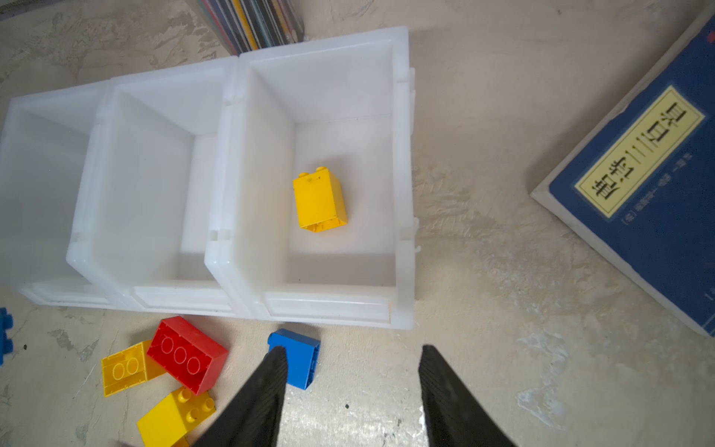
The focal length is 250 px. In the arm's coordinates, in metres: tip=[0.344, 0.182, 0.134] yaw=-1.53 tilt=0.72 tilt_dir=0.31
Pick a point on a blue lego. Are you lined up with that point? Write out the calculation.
Blue lego: pixel (301, 346)
Going straight down, the gripper lands at: (379, 326)
Offset right in the picture ~ -0.066 m
Offset up in the picture ~ -0.020 m
Picture right, in the arm's axes = (cos(yaw), sin(yaw)) = (cos(-1.53), sin(-1.53)) = (0.041, -0.999)
Picture up, in the arm's axes = (-sin(yaw), cos(yaw)) = (0.999, 0.041)
Move = offset right * picture right + offset up * picture up = -0.066 * (0.041, -0.999) + (-0.020) * (0.999, 0.041) = (-0.023, 0.065) m
Goal = tip + move = (0.344, 0.182) + (-0.023, 0.065) = (0.321, 0.247) m
Length of the move = sqrt((-0.023)**2 + 0.065**2) = 0.069 m
Lined up (within 0.02 m)? 0.069 >= 0.02, so no
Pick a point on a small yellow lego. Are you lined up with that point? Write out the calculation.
Small yellow lego: pixel (182, 410)
Going straight down, the gripper lands at: (379, 326)
Offset right in the picture ~ -0.163 m
Offset up in the picture ~ -0.066 m
Picture right, in the arm's axes = (cos(yaw), sin(yaw)) = (cos(-1.53), sin(-1.53)) = (0.041, -0.999)
Picture up, in the arm's axes = (-sin(yaw), cos(yaw)) = (0.999, 0.041)
Move = offset right * picture right + offset up * picture up = -0.163 * (0.041, -0.999) + (-0.066) * (0.999, 0.041) = (-0.073, 0.160) m
Goal = tip + move = (0.344, 0.182) + (-0.073, 0.160) = (0.271, 0.342) m
Length of the move = sqrt((-0.073)**2 + 0.160**2) = 0.176 m
Lined up (within 0.02 m)? 0.176 >= 0.02, so no
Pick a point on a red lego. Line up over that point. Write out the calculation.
Red lego: pixel (192, 357)
Going straight down, the gripper lands at: (379, 326)
Offset right in the picture ~ -0.163 m
Offset up in the picture ~ -0.031 m
Picture right, in the arm's axes = (cos(yaw), sin(yaw)) = (cos(-1.53), sin(-1.53)) = (0.041, -0.999)
Picture up, in the arm's axes = (-sin(yaw), cos(yaw)) = (0.999, 0.041)
Move = offset right * picture right + offset up * picture up = -0.163 * (0.041, -0.999) + (-0.031) * (0.999, 0.041) = (-0.038, 0.162) m
Goal = tip + move = (0.344, 0.182) + (-0.038, 0.162) = (0.306, 0.344) m
Length of the move = sqrt((-0.038)**2 + 0.162**2) = 0.166 m
Lined up to begin with (within 0.02 m)? 0.166 >= 0.02, so no
